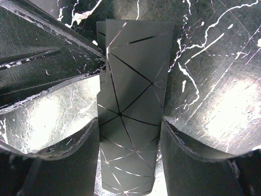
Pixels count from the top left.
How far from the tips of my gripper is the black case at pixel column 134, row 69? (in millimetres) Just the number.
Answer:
55
